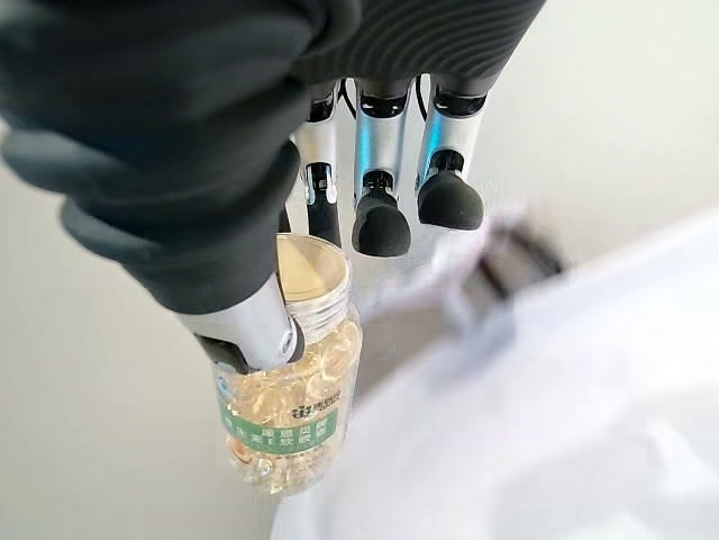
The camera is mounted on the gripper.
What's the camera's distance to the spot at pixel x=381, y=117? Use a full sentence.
Measured from the camera, the spot at pixel x=381, y=117 is 4.9 inches away.
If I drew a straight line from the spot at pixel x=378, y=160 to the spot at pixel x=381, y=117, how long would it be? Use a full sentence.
Between the spot at pixel x=378, y=160 and the spot at pixel x=381, y=117, the distance is 0.6 inches.
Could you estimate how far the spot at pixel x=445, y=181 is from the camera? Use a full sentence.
Along the camera's viewing axis, the spot at pixel x=445, y=181 is 5.1 inches out.
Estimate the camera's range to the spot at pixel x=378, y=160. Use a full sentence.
The distance from the camera to the spot at pixel x=378, y=160 is 5.4 inches.
